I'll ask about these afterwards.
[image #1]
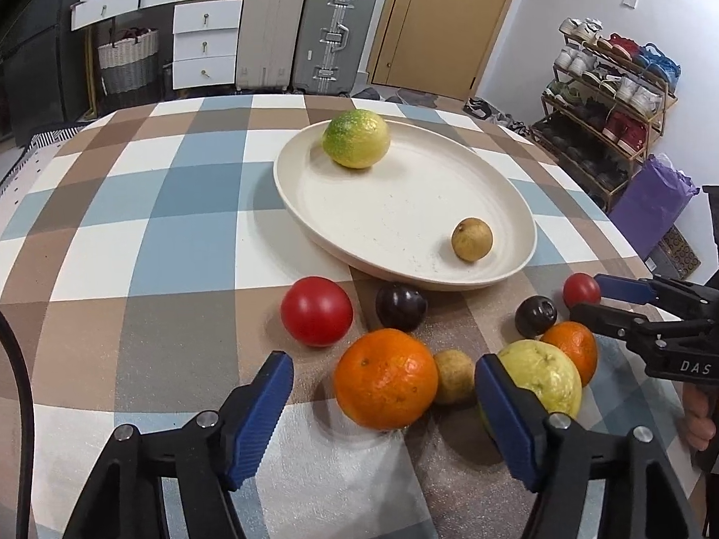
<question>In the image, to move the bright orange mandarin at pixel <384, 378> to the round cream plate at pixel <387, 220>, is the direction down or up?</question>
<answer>up</answer>
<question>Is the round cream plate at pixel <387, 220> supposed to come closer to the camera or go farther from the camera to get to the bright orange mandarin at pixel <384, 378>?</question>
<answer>closer</answer>
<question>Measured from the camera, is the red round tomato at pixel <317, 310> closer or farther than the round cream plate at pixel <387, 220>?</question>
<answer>closer</answer>
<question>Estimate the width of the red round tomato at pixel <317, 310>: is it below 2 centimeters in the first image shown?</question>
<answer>No.</answer>
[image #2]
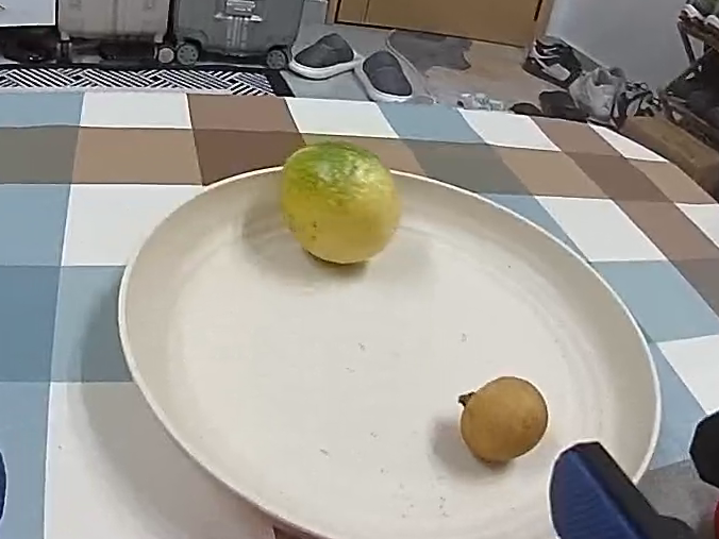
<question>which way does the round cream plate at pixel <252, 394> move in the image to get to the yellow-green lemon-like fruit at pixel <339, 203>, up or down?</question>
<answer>up</answer>
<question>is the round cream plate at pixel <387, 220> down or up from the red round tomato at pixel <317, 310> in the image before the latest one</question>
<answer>up</answer>
